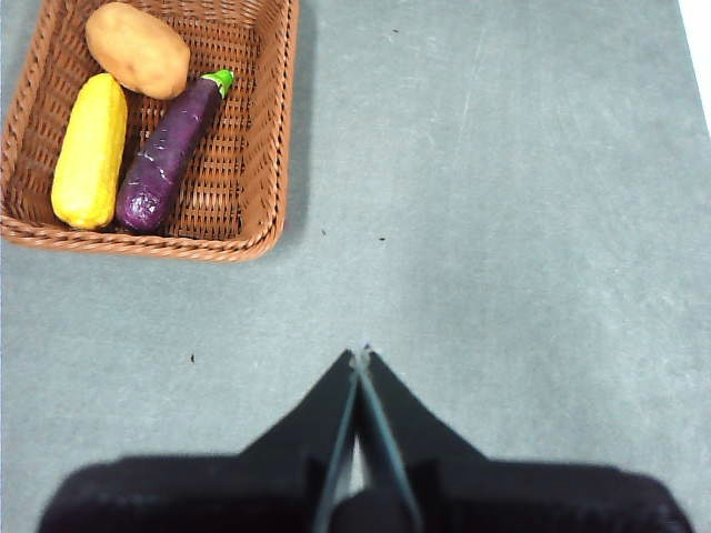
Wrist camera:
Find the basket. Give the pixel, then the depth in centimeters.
(268, 166), 38.9 cm
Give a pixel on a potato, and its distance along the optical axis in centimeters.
(138, 48), 38.6 cm
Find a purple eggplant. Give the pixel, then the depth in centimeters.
(173, 149), 38.4 cm
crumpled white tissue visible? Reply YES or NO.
NO
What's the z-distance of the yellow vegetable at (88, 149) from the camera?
36.5 cm
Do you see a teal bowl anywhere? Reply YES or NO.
NO
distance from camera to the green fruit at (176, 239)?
I don't see any green fruit in this image.
